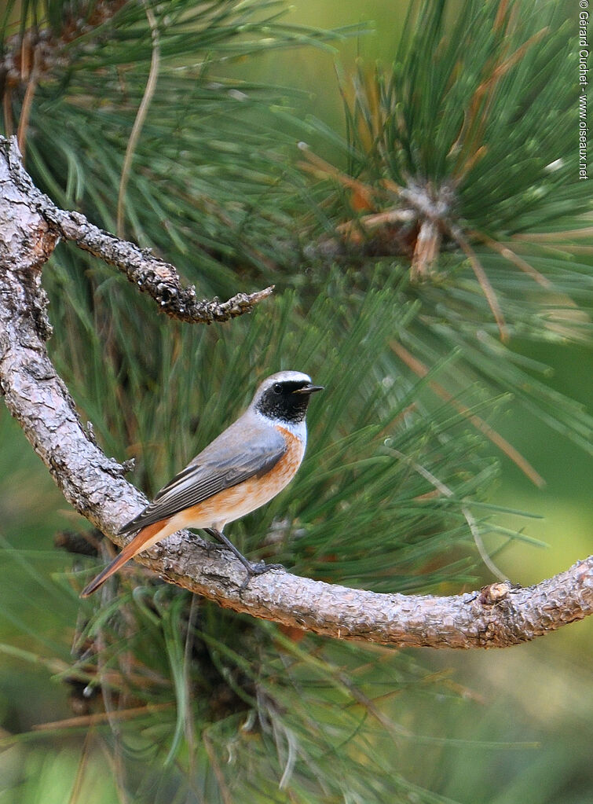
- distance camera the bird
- About 21.8 inches
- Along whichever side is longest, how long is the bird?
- About 5.3 inches
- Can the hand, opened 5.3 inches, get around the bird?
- Yes
